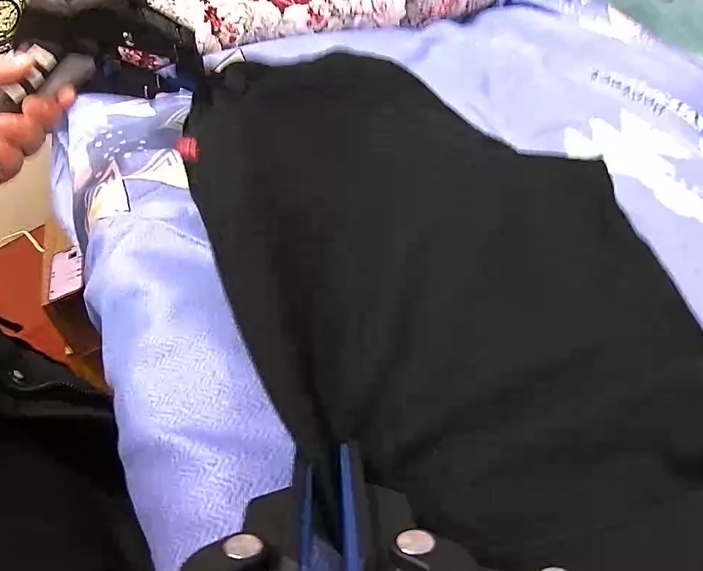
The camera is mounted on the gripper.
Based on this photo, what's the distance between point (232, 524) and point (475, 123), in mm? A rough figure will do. 383 mm
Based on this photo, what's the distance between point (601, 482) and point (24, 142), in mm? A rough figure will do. 351 mm
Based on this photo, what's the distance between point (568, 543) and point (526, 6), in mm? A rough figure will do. 812 mm
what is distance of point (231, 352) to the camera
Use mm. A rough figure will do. 157 mm
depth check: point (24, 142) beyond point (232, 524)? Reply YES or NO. YES
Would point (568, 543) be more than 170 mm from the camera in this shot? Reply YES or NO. NO
